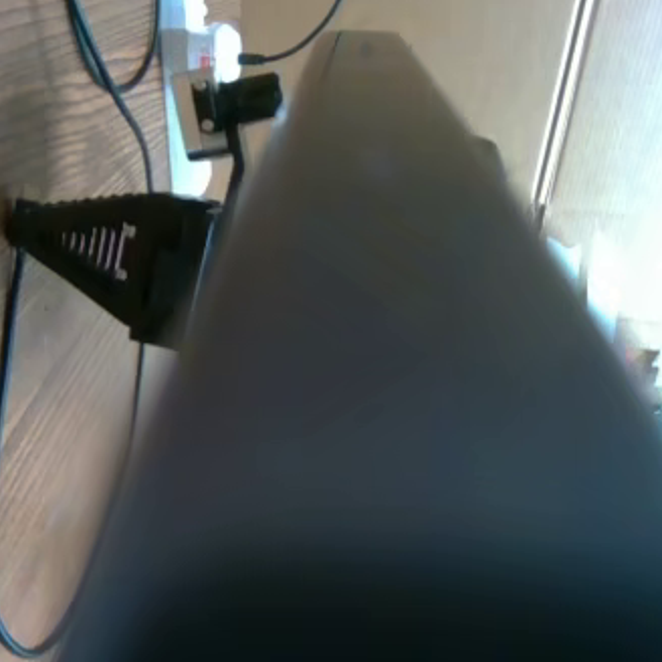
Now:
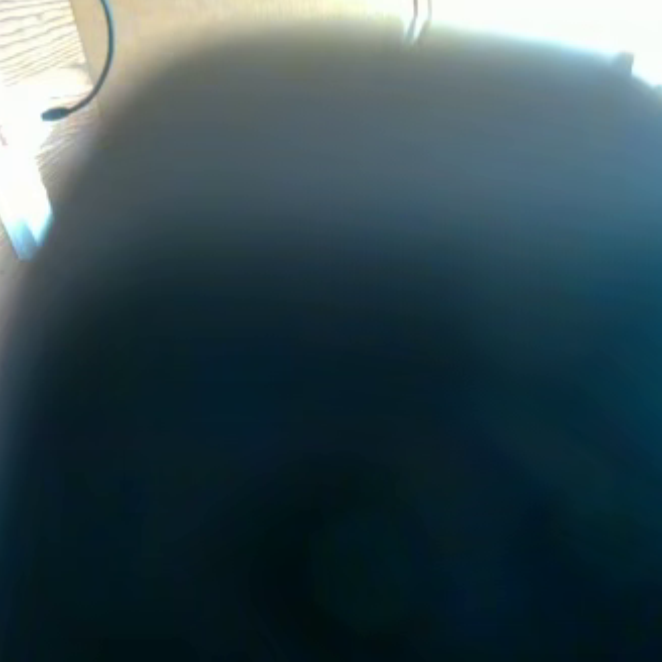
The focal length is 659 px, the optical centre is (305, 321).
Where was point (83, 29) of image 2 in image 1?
out of view
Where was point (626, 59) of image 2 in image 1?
out of view
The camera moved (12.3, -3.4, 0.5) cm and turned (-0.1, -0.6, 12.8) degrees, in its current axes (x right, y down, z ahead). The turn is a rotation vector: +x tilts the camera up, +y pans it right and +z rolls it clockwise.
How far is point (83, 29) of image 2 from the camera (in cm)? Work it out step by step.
Match in image 1: out of view, so can't triangulate
Depth by eye: about 83.6 cm
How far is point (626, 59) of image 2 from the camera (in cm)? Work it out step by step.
Match in image 1: out of view, so can't triangulate
Depth by eye: about 84.6 cm
